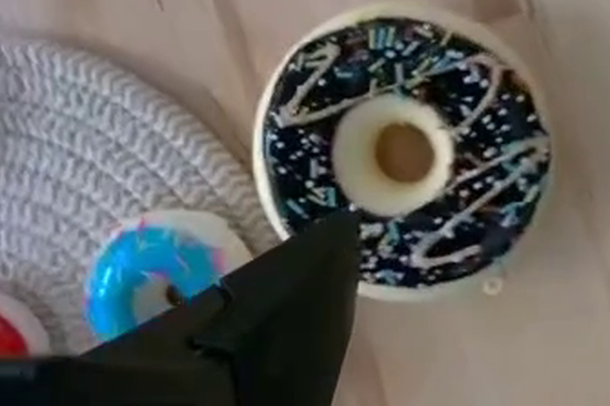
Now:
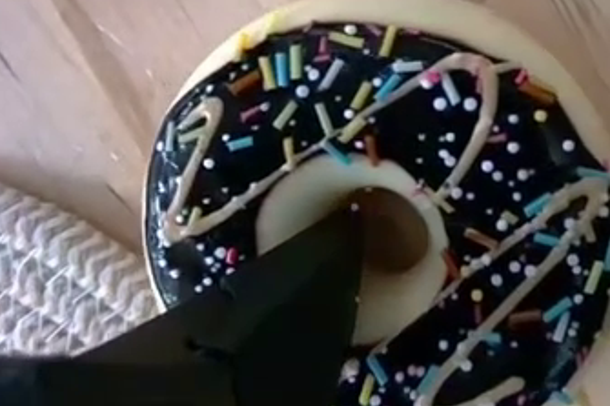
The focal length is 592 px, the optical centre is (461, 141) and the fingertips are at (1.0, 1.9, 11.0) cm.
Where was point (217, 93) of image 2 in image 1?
[338, 43]
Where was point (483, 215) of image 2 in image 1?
[477, 147]
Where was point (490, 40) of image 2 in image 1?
[499, 51]
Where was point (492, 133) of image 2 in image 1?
[493, 102]
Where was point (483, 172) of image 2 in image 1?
[483, 122]
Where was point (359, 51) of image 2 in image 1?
[429, 40]
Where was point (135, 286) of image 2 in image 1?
[221, 161]
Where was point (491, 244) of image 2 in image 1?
[479, 164]
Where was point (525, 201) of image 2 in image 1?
[503, 143]
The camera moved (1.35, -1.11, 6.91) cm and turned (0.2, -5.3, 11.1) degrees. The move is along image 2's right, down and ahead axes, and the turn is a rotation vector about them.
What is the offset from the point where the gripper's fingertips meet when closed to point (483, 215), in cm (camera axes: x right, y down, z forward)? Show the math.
Match in image 1: (477, 147)
Lens distortion: small
With the camera's turn undone = (477, 147) rotated by (-0.2, 5.3, -11.1) degrees = (533, 141)
Disparity in y = 141 - 215 = -74 px
Pixels from centre = 141 - 141 = 0 px
Depth = (focal length * move down - pixels from centre * move ahead) / disparity = (592 * (-1.11) - 0 * 6.91) / (-74) = (-657.12 - 0) / (-74) = -657.12 / (-74) = 8.9 cm
Right of the camera = (x - centre x) * depth / focal length = (483 - 461) * 8.9 / 592 = 0.3 cm
Down from the camera = (y - centre y) * depth / focal length = (215 - 141) * 8.9 / 592 = 1.1 cm
From the fingertips = (right, down, depth) - fingertips = (0.3, 1.1, 8.9) - (1.0, 1.9, 11.0) = (-0.7, -0.8, -2.1) cm
Between the fingers? maybe
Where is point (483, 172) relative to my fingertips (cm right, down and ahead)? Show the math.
Match in image 1: (483, 122)
Lens distortion: small
With the camera's turn undone = (483, 122) rotated by (-0.2, 5.3, -11.1) degrees = (534, 115)
Disparity in y = 115 - 172 = -57 px
Pixels from centre = 115 - 141 = -26 px
Depth = (focal length * move down - pixels from centre * move ahead) / disparity = (592 * (-1.11) - (-26) * 6.91) / (-57) = (-657.12 - (-179.66)) / (-57) = -477.46 / (-57) = 8.4 cm
Right of the camera = (x - centre x) * depth / focal length = (483 - 461) * 8.4 / 592 = 0.3 cm
Down from the camera = (y - centre y) * depth / focal length = (172 - 141) * 8.4 / 592 = 0.4 cm
From the fingertips = (right, down, depth) - fingertips = (0.3, 0.4, 8.4) - (1.0, 1.9, 11.0) = (-0.7, -1.5, -2.6) cm
Between the fingers? no
